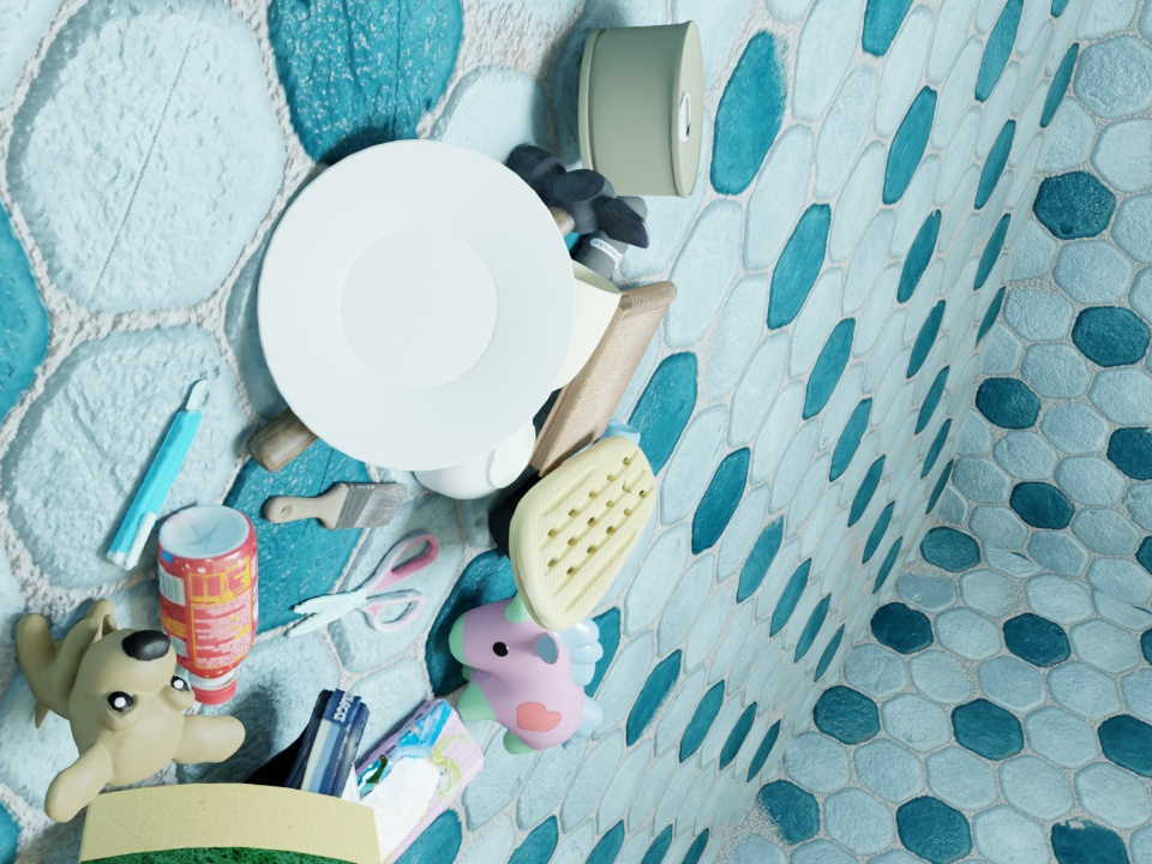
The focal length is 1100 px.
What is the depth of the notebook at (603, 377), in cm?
99.3
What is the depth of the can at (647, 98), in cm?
83.4
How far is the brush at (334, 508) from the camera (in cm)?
81.8
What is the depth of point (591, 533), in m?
0.917
